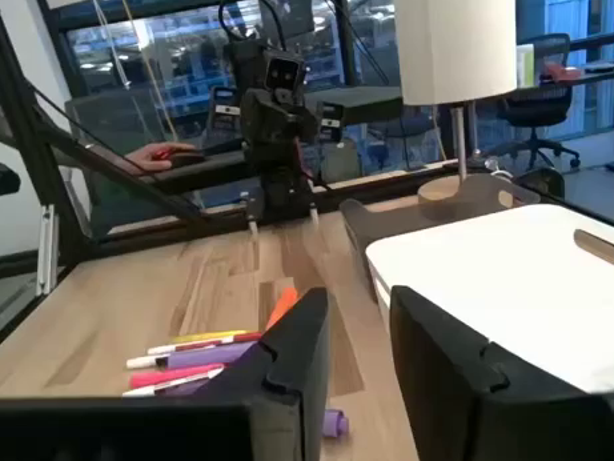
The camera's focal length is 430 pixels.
Question: What depth does the camera see the surface at x=105, y=24 at? Give it in millimeters.
Answer: 3326

Question: How far back from the lens is the surface at x=229, y=172? Give it in millimeters.
Answer: 1067

Question: Which is closer: the surface at x=529, y=320, the surface at x=608, y=381?
Answer: surface at x=608, y=381

Question: depth from camera for the surface at x=236, y=165
Give it in millimeters.
Answer: 1058

Question: Guess how far the surface at x=31, y=387 is from the lens. Give it in millimeters.
Answer: 432

Question: What distance is the surface at x=251, y=213 from the camera at? Give it in millimeters.
Answer: 740

Question: How far is it from the surface at x=229, y=172 over to the surface at x=236, y=165? Give it in millimeters.
Answer: 25

